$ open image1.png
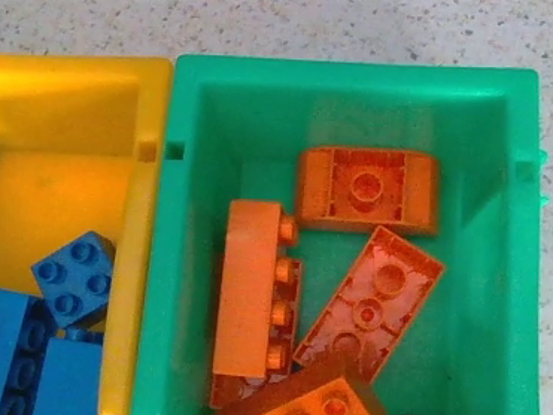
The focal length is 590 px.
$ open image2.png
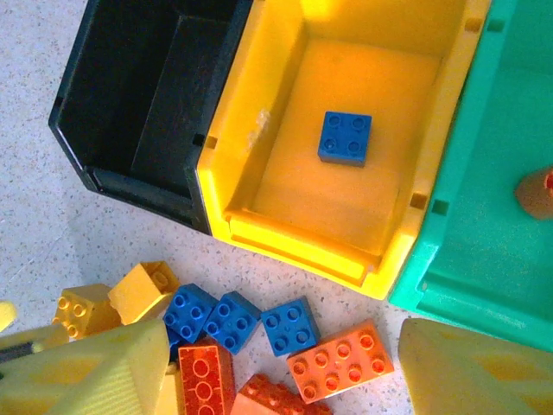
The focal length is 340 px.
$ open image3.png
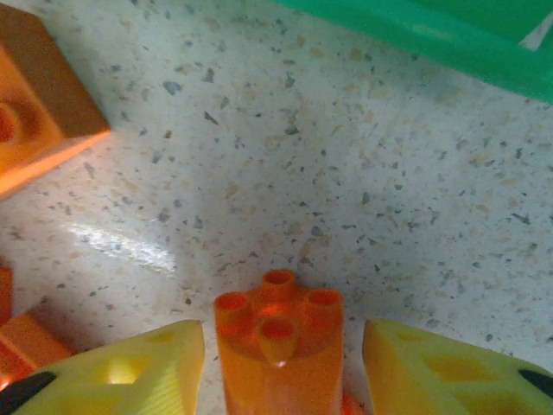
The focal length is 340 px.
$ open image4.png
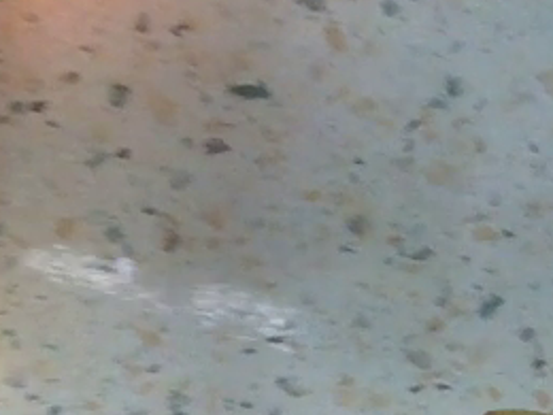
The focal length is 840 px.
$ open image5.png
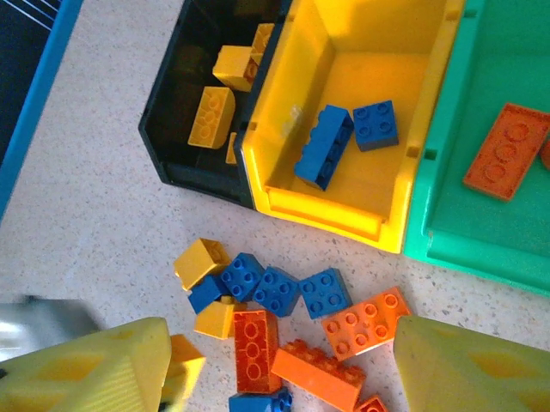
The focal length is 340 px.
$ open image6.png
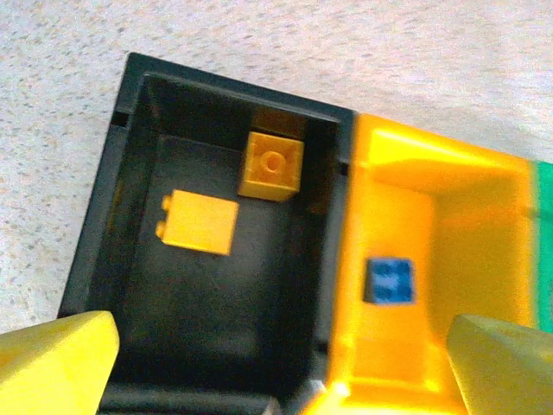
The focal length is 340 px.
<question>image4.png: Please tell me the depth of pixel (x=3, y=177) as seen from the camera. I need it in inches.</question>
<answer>4.5</answer>
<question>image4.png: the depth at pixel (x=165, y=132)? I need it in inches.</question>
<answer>4.6</answer>
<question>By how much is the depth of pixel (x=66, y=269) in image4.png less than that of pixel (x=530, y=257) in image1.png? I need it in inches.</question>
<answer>2.0</answer>
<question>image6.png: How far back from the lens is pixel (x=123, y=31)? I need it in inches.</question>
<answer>9.4</answer>
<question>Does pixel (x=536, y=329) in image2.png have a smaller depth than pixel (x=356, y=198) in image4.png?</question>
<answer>No</answer>
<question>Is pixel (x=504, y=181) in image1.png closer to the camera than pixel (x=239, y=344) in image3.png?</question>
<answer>No</answer>
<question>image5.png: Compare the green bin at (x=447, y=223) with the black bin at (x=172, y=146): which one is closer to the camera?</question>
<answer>green bin</answer>
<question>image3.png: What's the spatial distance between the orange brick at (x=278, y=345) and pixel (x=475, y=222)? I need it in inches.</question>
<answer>2.4</answer>
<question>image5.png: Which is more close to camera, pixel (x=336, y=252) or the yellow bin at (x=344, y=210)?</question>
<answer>yellow bin at (x=344, y=210)</answer>
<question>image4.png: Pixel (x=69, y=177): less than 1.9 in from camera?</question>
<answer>No</answer>
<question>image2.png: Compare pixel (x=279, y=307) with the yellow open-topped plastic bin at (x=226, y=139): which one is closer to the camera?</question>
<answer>yellow open-topped plastic bin at (x=226, y=139)</answer>
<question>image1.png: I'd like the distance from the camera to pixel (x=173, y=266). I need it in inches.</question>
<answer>7.2</answer>
